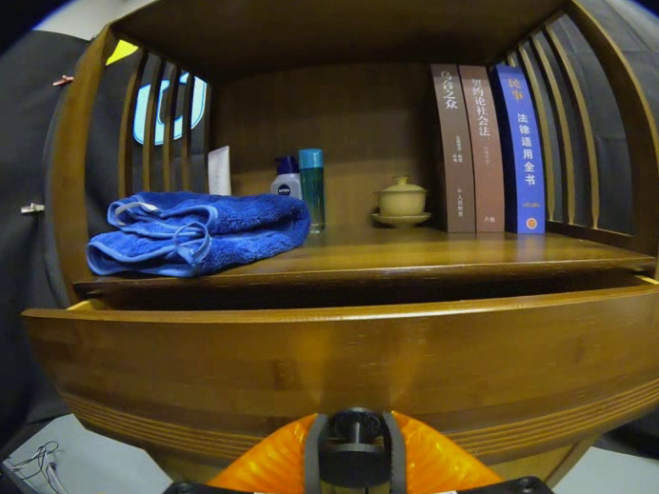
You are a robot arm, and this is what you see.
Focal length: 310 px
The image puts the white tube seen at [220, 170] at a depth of 0.47 m.
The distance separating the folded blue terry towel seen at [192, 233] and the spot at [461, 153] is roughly 0.31 m.
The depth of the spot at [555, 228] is 0.33 m.
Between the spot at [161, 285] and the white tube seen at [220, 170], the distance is 0.32 m.
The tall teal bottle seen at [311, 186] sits 0.46 m from the camera.
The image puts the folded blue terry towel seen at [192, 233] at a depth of 0.23 m.
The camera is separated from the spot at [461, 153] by 0.34 m.
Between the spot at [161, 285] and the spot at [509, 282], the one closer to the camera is the spot at [509, 282].
